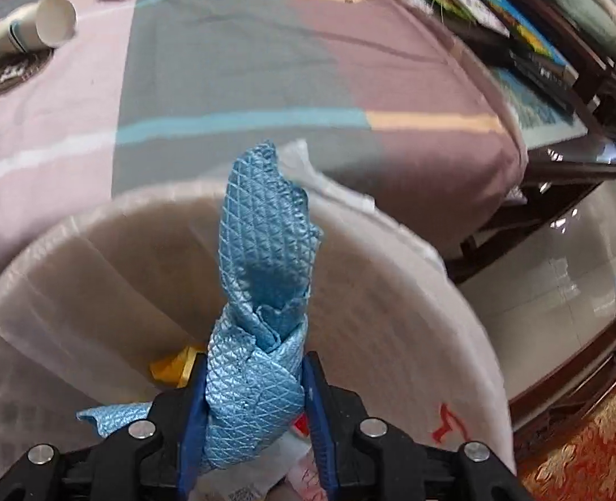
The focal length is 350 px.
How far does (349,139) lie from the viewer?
0.204 meters

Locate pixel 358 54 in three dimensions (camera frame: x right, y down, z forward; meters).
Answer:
(0.046, -0.160, 0.251)

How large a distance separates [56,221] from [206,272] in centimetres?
9.1

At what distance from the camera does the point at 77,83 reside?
0.645ft

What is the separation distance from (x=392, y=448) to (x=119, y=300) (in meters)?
0.168

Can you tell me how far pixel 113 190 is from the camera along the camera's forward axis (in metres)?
0.163

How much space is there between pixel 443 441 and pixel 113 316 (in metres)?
0.202

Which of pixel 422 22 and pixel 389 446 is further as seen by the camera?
pixel 422 22

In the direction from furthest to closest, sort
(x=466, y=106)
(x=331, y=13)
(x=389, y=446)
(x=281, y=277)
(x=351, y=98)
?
(x=331, y=13)
(x=466, y=106)
(x=351, y=98)
(x=281, y=277)
(x=389, y=446)

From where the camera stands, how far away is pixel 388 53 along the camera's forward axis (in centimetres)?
25.9

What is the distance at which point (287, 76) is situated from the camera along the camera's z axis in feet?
0.729

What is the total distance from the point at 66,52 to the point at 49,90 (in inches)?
2.30

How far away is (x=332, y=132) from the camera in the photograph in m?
0.204

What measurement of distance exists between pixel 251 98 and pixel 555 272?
98.0 cm

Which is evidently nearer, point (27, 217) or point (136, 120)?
point (27, 217)

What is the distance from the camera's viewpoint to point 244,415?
0.096m

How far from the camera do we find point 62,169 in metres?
0.163

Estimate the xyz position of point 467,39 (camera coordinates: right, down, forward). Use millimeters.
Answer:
(184, -233, 306)

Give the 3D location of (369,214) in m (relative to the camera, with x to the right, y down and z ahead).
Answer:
(0.031, -0.018, 0.173)

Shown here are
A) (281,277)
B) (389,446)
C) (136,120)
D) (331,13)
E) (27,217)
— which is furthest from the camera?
(331,13)

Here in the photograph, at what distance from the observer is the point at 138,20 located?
0.791 ft

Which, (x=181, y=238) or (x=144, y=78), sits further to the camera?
(x=144, y=78)

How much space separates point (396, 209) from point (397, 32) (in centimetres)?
19.2
